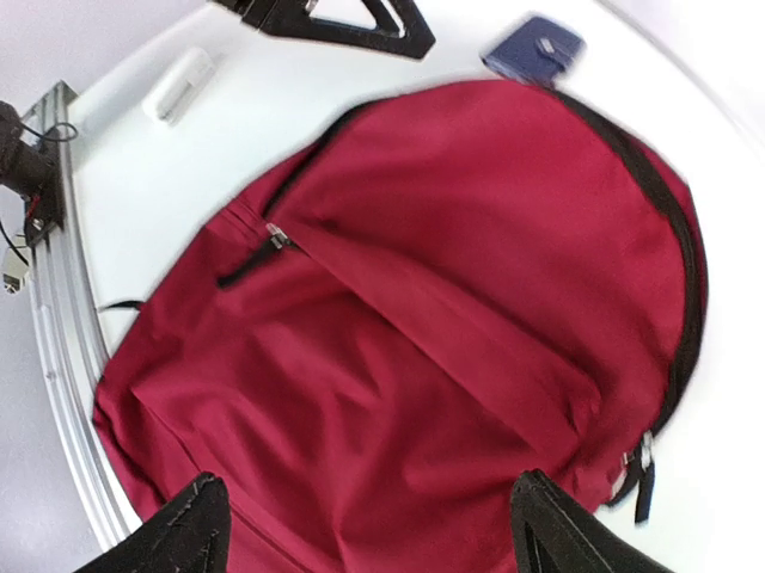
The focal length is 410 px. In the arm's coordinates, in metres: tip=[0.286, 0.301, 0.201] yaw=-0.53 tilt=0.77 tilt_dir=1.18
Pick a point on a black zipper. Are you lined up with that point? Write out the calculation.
Black zipper: at (641, 468)
Going straight down, the gripper lands at: (408, 448)
Offset right in the image ≈ 0.137 m
Offset up in the image ≈ -0.025 m
Image right, in the arm's axes = (cos(yaw), sin(yaw)) = (cos(-0.53), sin(-0.53)) = (0.863, -0.506)
Image up, in the arm's axes = (-sin(yaw), cos(yaw)) = (0.506, 0.863)
Move = offset right × image right + offset up × image up = 0.137 × (0.863, -0.506) + (-0.025) × (0.506, 0.863) = (0.106, -0.091) m
New position = tip + move = (0.286, 0.301) + (0.106, -0.091) = (0.392, 0.210) m
Length of the move = √(0.106² + (-0.091)²) = 0.140 m
Lined up (within 0.02 m)? 0.140 ≥ 0.02, so no
